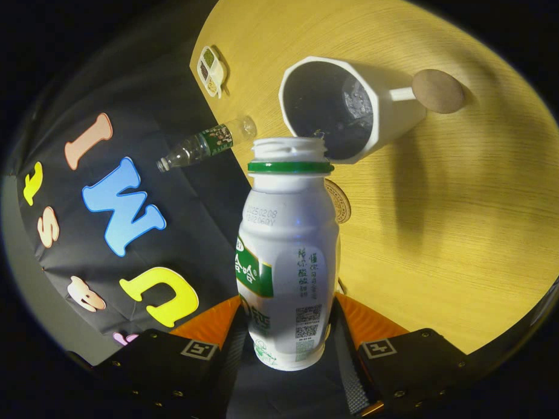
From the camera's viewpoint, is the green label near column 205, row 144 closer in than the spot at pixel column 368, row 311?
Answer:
no
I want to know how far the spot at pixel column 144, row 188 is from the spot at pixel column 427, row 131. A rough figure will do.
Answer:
0.81 m
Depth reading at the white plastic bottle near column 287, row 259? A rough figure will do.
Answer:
0.08 m
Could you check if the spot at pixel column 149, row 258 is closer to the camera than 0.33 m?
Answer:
no
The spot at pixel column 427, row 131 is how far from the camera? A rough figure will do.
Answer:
0.14 m
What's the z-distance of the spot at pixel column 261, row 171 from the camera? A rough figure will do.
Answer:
0.08 m
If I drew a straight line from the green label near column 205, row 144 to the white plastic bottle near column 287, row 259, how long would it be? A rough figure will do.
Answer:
0.35 m
